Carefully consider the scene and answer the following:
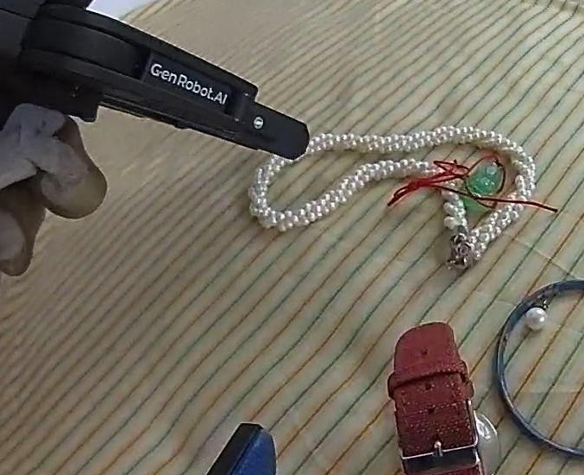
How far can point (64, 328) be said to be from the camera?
26.0 centimetres

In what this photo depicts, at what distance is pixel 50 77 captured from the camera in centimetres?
15.6

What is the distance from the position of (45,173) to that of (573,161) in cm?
22.2

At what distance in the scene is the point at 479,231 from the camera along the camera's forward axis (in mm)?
208

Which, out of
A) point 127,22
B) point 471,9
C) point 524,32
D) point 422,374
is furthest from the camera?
point 127,22

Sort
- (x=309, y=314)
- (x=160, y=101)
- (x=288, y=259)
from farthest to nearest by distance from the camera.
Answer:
1. (x=288, y=259)
2. (x=309, y=314)
3. (x=160, y=101)

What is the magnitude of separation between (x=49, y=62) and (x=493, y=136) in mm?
196

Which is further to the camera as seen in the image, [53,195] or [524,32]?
[524,32]

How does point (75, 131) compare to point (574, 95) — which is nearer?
point (75, 131)

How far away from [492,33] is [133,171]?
0.24 m

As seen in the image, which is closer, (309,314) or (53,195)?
(53,195)

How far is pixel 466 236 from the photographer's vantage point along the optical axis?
204mm

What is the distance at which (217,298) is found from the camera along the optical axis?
0.24 m

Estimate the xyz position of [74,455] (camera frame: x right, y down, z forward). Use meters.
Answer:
(-0.103, 0.091, 0.211)

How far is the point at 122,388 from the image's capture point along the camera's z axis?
0.736ft

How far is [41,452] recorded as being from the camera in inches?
8.54

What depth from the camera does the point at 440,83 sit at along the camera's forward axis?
28.5cm

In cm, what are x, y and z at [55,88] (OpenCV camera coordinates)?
(-8.2, -5.0, 16.4)

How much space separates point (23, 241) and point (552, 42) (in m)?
0.30

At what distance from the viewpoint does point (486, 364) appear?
0.18 m

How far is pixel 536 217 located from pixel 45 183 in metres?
0.20

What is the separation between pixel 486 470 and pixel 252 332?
109mm

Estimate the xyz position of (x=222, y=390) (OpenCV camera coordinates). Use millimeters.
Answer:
(-30, 60, 207)
